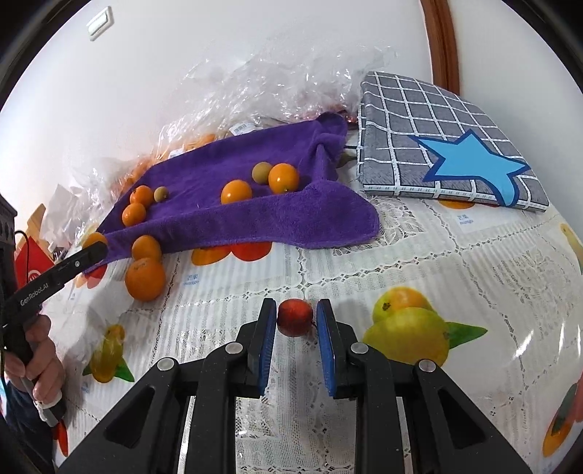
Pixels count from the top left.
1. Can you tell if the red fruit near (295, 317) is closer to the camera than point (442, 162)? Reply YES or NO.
YES
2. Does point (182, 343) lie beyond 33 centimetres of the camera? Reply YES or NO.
NO
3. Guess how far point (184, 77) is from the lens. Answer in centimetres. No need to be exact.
~35 centimetres
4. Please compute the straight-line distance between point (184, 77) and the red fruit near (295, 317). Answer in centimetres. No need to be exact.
~54 centimetres
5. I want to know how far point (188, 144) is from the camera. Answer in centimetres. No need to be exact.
~38 centimetres
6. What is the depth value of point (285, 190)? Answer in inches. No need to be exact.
~8 inches
